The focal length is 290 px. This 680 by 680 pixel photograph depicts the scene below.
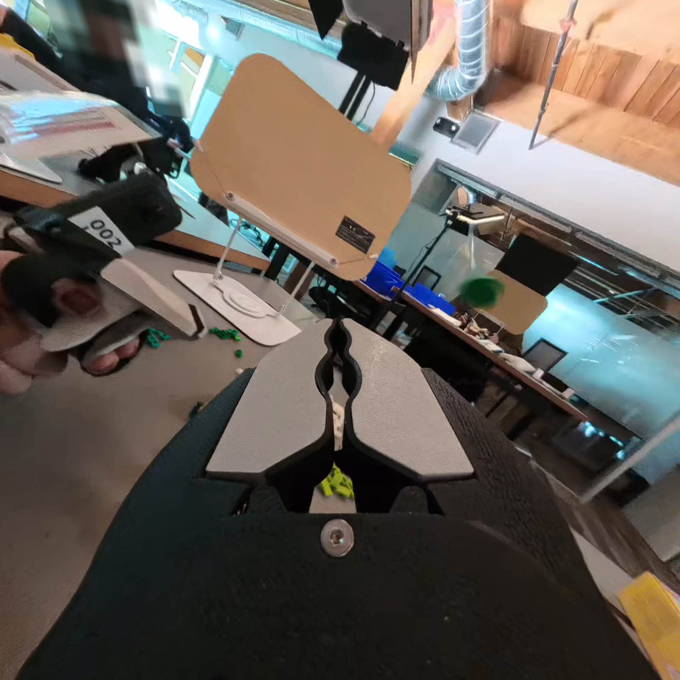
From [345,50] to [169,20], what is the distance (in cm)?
689.8

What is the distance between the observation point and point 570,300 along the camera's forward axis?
325.5 cm

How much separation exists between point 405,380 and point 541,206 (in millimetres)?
4160

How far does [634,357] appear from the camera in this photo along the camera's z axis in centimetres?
304.3

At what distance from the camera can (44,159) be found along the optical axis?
1.545 feet

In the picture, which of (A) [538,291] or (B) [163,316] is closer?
(B) [163,316]

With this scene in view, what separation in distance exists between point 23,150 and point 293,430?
1.934ft

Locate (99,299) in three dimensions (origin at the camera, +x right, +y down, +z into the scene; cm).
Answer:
(-13.1, -2.2, 15.6)

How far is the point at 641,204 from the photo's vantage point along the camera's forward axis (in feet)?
9.477

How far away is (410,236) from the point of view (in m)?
3.965

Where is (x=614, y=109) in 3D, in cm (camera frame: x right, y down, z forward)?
(278.1, -233.9, 289.2)

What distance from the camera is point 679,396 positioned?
9.544 ft

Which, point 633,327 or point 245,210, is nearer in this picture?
point 245,210

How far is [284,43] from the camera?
424.6 centimetres

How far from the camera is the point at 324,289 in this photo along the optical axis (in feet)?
8.219

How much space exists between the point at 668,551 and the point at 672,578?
0.409 m

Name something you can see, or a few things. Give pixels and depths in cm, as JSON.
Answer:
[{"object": "tan panel", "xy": [294, 162], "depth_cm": 47.2}, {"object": "long desk", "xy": [496, 357], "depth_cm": 153.3}, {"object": "white wall", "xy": [574, 191], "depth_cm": 312.0}, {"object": "grey table", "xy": [55, 459], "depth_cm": 17.9}, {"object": "vent", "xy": [475, 137], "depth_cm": 347.4}]

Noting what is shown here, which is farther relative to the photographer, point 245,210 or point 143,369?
point 245,210
